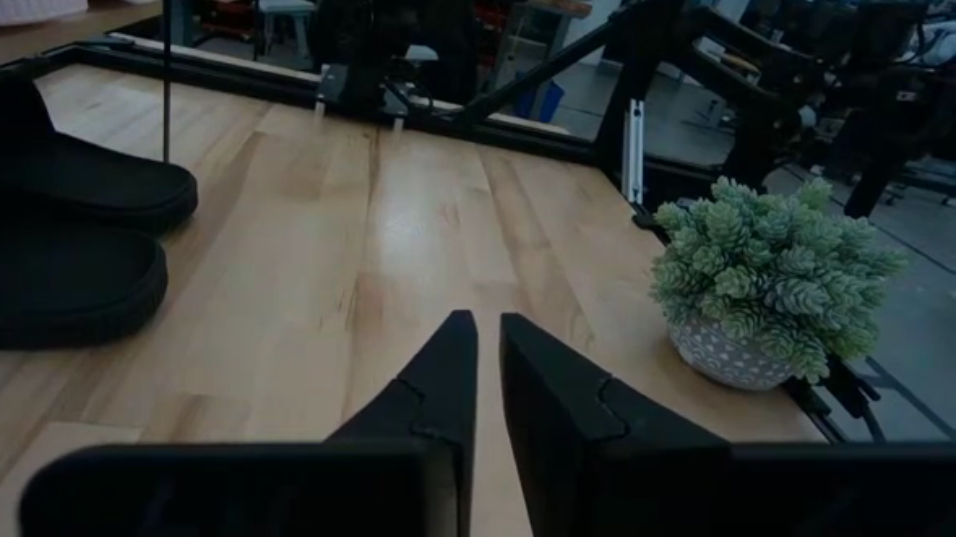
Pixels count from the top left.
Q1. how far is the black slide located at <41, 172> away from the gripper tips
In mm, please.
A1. 407

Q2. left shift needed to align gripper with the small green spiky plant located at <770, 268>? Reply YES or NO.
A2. NO

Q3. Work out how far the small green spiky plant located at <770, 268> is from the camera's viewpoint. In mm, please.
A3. 334

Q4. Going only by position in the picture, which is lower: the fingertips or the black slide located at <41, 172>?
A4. the fingertips

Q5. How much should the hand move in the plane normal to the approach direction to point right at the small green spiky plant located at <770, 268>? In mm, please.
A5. right: 200; down: 70

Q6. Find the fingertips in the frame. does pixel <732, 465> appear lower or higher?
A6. lower

